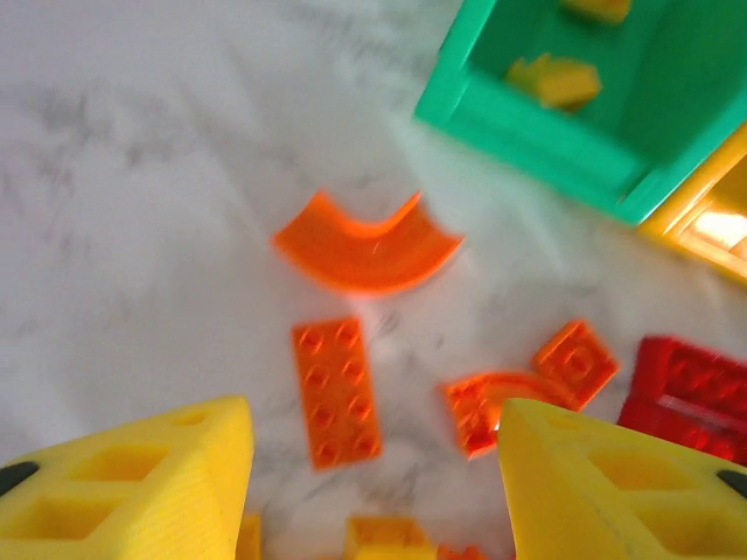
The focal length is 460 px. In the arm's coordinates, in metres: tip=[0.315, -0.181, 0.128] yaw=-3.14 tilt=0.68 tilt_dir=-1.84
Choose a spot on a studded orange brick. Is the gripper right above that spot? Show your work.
Studded orange brick: pixel (330, 352)
Going straight down, the gripper lands at: (325, 378)
Error right in the picture ≈ 0.002 m
Error up in the picture ≈ 0.011 m
Picture right, in the arm's axes = (cos(yaw), sin(yaw)) = (cos(-3.14), sin(-3.14)) = (-1.000, -0.002)
Picture up, in the arm's axes = (-sin(yaw), cos(yaw)) = (0.002, -1.000)
Move = error right · picture right + error up · picture up = 0.002 · (-1.000, -0.002) + 0.011 · (0.002, -1.000) = (-0.002, -0.011) m
Target = tip + move = (0.315, -0.181) + (-0.002, -0.011) = (0.313, -0.192) m
Distance to move = √((-0.002)² + (-0.011)²) = 0.011 m
Lined up (within 0.02 m)? 0.011 < 0.02, so yes
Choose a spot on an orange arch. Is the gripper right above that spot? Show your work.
Orange arch: pixel (348, 253)
Going straight down, the gripper lands at: (325, 378)
Error right in the picture ≈ 0.008 m
Error up in the picture ≈ 0.055 m
Picture right, in the arm's axes = (cos(yaw), sin(yaw)) = (cos(-3.14), sin(-3.14)) = (-1.000, -0.002)
Picture up, in the arm's axes = (-sin(yaw), cos(yaw)) = (0.002, -1.000)
Move = error right · picture right + error up · picture up = 0.008 · (-1.000, -0.002) + 0.055 · (0.002, -1.000) = (-0.008, -0.055) m
Target = tip + move = (0.315, -0.181) + (-0.008, -0.055) = (0.307, -0.236) m
Distance to move = √((-0.008)² + (-0.055)²) = 0.056 m
Lined up (within 0.02 m)? 0.056 ≥ 0.02, so no
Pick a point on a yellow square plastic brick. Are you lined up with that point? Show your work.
Yellow square plastic brick: pixel (375, 537)
Going straight down, the gripper lands at: (325, 378)
Error right in the picture ≈ 0.020 m
Error up in the picture ≈ -0.062 m
Picture right, in the arm's axes = (cos(yaw), sin(yaw)) = (cos(-3.14), sin(-3.14)) = (-1.000, -0.002)
Picture up, in the arm's axes = (-sin(yaw), cos(yaw)) = (0.002, -1.000)
Move = error right · picture right + error up · picture up = 0.020 · (-1.000, -0.002) + (-0.062) · (0.002, -1.000) = (-0.020, 0.062) m
Target = tip + move = (0.315, -0.181) + (-0.020, 0.062) = (0.295, -0.119) m
Distance to move = √((-0.020)² + 0.062²) = 0.065 m
Lined up (within 0.02 m)? 0.065 ≥ 0.02, so no
